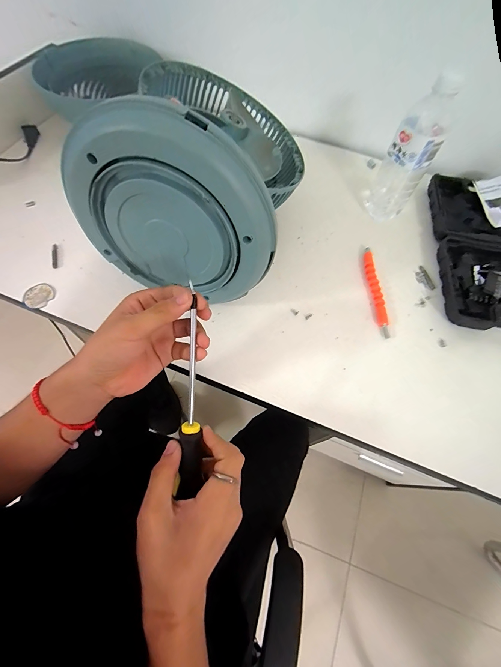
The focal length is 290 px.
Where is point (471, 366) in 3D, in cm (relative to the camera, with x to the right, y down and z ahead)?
(31.8, 4.7, 41.2)

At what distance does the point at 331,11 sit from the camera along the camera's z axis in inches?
17.50

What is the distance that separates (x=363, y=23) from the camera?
0.452 meters

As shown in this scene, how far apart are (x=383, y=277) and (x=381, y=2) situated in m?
0.400

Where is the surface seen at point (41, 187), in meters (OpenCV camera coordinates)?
(-0.389, -0.273, 0.534)

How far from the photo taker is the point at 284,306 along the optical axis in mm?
447

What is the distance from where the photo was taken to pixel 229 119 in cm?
41.0

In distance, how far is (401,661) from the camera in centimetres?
80.1

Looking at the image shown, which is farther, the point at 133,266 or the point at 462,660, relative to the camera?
the point at 462,660

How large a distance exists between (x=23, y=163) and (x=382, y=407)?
0.785 metres

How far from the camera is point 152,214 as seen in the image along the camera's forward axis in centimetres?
30.6

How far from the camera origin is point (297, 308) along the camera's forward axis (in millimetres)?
447

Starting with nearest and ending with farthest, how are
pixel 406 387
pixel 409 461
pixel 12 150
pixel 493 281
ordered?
pixel 409 461 → pixel 406 387 → pixel 493 281 → pixel 12 150

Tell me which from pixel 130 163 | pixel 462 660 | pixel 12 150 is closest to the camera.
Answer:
pixel 130 163

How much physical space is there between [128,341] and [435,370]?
1.331ft

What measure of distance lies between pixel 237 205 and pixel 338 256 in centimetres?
27.6

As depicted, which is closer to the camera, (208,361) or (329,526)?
(208,361)

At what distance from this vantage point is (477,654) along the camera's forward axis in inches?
31.98

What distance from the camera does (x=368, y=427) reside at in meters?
0.372

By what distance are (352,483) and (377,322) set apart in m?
0.782

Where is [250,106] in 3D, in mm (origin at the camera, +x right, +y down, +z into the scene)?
(0, -390, 492)

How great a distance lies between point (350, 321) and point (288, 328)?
97 millimetres

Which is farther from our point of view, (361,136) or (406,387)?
(361,136)
